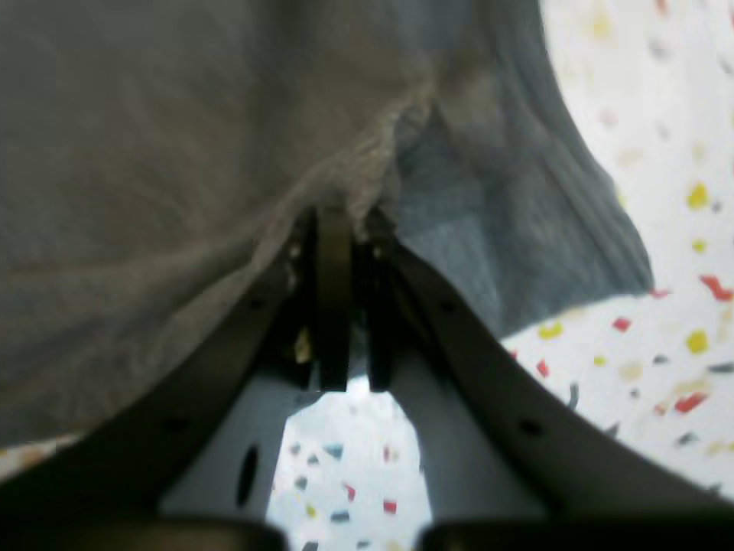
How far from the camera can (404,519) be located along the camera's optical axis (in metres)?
0.226

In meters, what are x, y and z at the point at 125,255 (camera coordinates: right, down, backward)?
(-0.101, -0.008, -0.170)

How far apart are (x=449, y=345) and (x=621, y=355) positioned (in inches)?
7.47

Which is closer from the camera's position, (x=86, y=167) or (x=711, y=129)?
(x=86, y=167)

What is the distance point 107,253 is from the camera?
0.559 ft

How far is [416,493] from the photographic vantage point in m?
0.224

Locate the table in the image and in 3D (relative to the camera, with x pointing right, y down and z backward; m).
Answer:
[701,229], at (0.164, -0.022, -0.212)

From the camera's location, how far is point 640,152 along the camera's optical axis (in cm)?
20.3

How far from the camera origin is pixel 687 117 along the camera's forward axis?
202 millimetres

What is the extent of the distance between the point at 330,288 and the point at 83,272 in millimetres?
134

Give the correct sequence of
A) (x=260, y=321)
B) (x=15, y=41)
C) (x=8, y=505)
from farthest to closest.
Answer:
(x=15, y=41)
(x=260, y=321)
(x=8, y=505)

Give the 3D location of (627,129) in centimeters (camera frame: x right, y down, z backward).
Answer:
(12.2, -6.8, -20.1)

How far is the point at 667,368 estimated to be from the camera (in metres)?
0.223

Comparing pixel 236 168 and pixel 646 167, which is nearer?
pixel 236 168

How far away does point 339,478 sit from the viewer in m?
0.220

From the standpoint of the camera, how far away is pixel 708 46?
0.197 m

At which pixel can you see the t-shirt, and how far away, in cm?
[89, 192], 16.9 cm

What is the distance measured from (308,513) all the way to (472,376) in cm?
19.6

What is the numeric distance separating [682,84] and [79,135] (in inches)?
10.53
